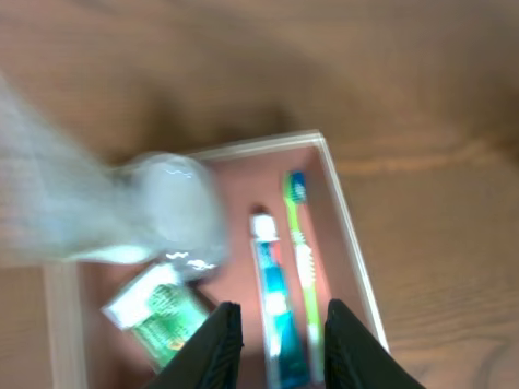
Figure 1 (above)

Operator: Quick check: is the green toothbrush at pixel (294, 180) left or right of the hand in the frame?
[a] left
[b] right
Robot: b
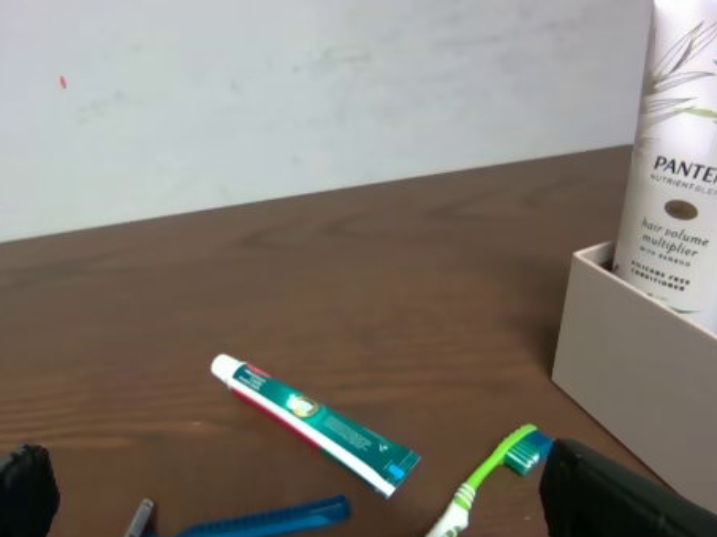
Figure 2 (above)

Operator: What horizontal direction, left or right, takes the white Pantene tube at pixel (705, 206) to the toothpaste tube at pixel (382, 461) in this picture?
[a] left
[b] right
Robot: a
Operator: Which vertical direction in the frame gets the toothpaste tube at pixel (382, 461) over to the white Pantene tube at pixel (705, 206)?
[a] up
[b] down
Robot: a
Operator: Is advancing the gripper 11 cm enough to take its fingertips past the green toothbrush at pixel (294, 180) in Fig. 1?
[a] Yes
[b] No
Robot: b
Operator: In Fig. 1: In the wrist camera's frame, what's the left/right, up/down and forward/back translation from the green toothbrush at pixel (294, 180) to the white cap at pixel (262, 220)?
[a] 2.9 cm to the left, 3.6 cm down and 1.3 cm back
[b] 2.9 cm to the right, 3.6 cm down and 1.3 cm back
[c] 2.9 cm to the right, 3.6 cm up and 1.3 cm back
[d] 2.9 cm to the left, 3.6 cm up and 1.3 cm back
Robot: a
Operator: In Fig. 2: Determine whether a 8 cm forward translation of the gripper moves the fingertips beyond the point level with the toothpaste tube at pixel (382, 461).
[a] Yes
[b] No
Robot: b
